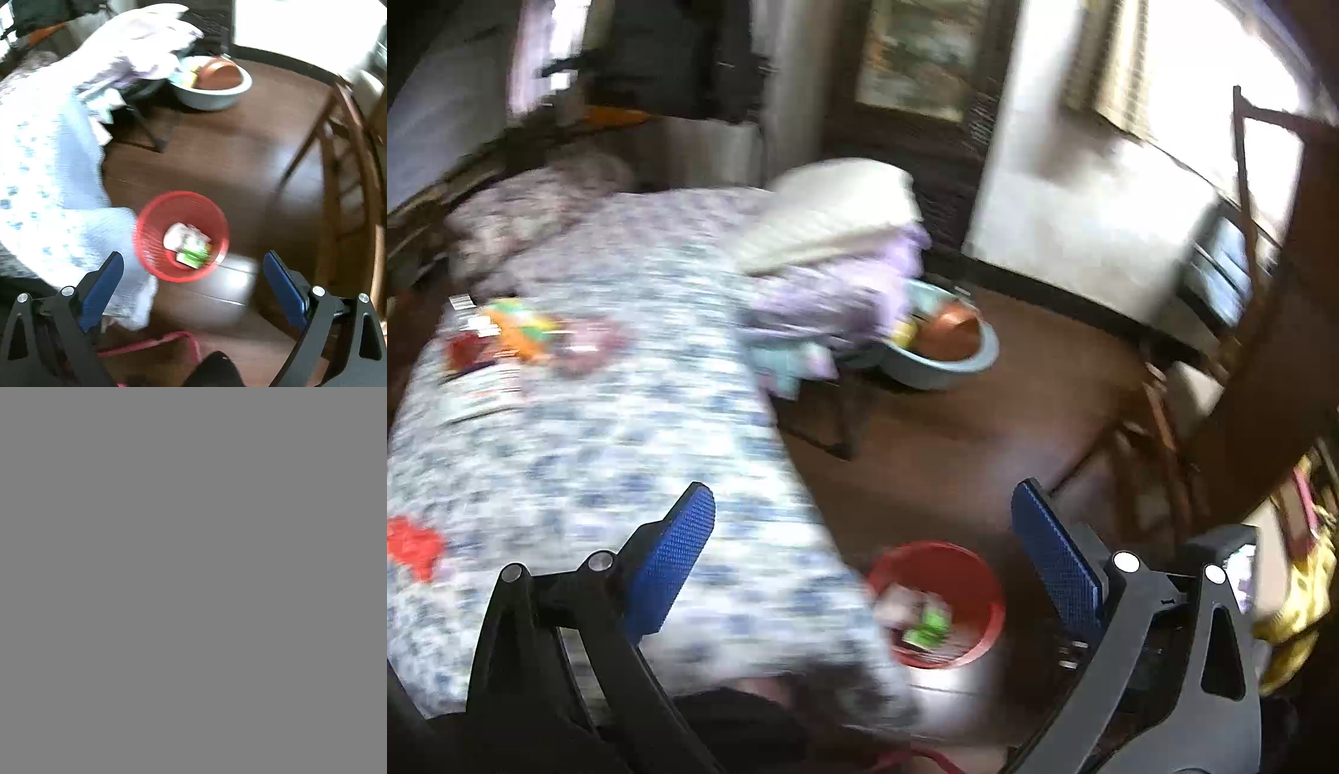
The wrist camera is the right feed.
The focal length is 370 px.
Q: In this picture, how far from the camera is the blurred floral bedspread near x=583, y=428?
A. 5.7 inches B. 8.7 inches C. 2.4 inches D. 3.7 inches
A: B. 8.7 inches
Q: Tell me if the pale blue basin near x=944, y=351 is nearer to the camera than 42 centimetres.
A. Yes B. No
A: B. No
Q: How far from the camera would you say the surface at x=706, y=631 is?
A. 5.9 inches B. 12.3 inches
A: A. 5.9 inches
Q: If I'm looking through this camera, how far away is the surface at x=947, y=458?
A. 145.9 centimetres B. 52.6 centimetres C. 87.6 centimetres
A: C. 87.6 centimetres
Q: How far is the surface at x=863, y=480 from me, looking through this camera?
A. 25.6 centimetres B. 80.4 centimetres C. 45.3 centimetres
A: B. 80.4 centimetres
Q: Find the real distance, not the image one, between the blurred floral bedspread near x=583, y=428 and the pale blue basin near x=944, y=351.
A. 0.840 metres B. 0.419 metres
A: A. 0.840 metres
